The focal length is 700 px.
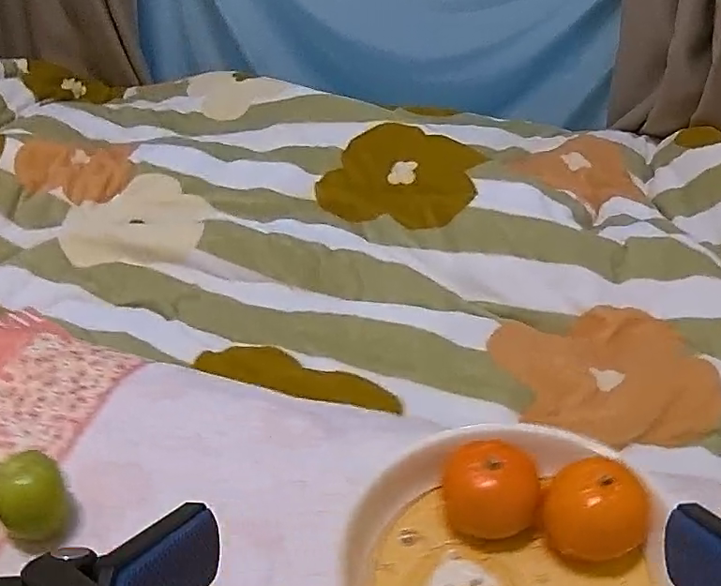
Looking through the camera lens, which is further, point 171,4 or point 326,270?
point 171,4

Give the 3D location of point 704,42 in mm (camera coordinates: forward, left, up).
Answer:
(1076, -593, 457)

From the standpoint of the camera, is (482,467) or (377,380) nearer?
(482,467)

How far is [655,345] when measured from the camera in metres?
0.778

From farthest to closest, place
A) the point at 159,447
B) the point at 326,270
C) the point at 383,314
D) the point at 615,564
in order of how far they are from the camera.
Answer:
the point at 326,270
the point at 383,314
the point at 159,447
the point at 615,564

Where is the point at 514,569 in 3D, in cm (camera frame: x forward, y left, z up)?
(36.3, -8.4, -15.4)

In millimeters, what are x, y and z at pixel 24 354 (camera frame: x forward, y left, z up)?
(524, 275, -45)

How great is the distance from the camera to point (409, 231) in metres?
0.974

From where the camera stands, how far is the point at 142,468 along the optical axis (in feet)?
1.430

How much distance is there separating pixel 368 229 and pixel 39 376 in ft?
1.877

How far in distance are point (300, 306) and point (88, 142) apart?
0.630m

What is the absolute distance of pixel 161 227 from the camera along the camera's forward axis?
100.8 cm

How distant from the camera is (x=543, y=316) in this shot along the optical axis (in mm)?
846

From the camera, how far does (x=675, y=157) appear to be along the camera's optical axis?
45.54 inches

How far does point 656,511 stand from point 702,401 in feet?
1.319

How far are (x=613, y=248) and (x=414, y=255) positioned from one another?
269 millimetres

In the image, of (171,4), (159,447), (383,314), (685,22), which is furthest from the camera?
(171,4)

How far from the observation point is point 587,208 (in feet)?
3.445

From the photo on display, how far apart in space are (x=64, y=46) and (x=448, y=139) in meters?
1.067

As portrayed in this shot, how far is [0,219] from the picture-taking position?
1.067 metres

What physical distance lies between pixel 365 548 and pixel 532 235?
2.056 ft

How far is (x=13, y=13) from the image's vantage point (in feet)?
5.077

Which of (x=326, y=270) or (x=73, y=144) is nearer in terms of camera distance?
(x=326, y=270)
